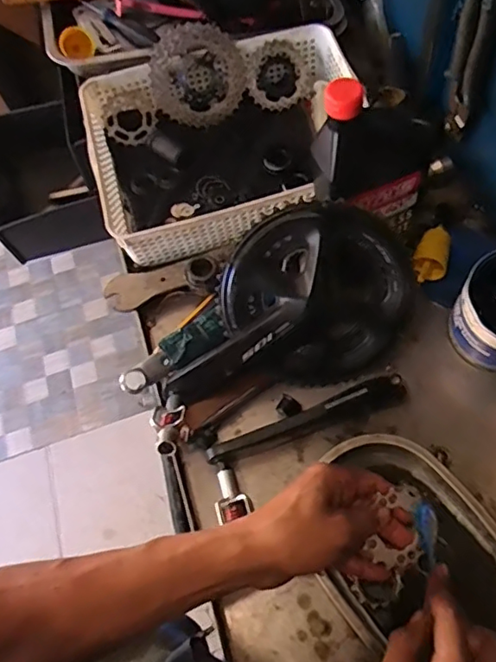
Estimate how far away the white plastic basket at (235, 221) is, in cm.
70.1
